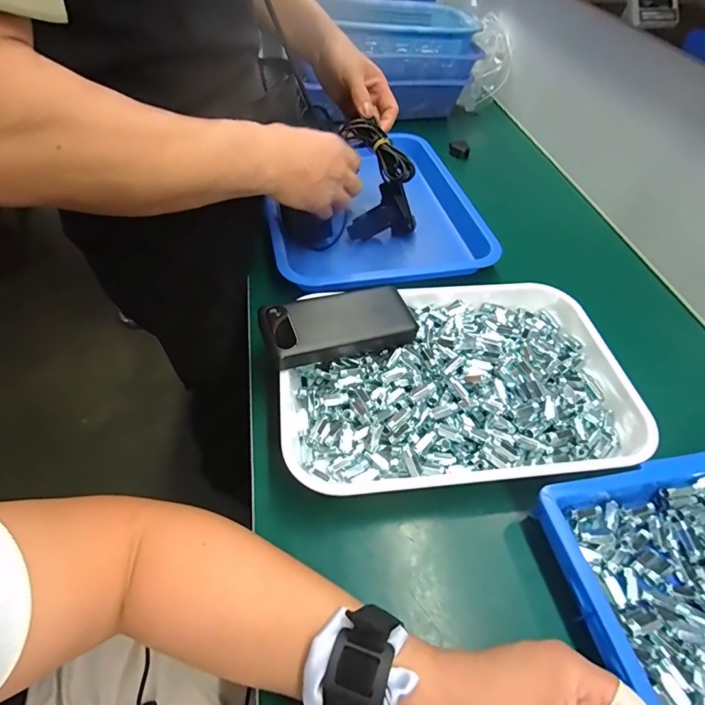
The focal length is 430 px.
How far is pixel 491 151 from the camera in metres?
0.854

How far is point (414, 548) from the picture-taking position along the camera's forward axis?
14.56 inches

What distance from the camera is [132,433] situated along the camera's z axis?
1255 millimetres

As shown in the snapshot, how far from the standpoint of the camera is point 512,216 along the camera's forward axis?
788 millimetres

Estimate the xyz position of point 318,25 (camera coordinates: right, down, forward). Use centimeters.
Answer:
(-4.5, -42.7, 56.3)

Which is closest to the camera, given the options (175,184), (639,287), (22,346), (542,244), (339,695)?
(339,695)

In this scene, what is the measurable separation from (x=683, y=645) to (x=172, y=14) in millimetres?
655

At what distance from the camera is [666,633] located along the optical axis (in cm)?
32.3

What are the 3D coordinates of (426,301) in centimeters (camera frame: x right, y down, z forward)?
(8.7, -6.0, 51.1)

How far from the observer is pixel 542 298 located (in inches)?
20.09

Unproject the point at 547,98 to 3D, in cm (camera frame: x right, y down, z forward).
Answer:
(36.4, -47.3, 80.3)

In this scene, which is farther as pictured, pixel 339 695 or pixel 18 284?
pixel 18 284

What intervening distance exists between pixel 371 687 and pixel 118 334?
1.463 meters

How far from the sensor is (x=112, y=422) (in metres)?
1.317

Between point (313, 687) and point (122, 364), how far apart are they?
1.349 metres

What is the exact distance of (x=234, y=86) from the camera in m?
0.450

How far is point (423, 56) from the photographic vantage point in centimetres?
82.7

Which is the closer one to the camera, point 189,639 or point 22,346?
point 189,639

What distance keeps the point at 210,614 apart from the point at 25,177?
29.4cm

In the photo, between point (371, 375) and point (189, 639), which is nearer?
point (189, 639)

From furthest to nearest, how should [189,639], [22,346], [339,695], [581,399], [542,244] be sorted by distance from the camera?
[22,346], [542,244], [581,399], [189,639], [339,695]

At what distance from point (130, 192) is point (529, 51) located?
0.914 m

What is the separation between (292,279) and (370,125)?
22.5 cm
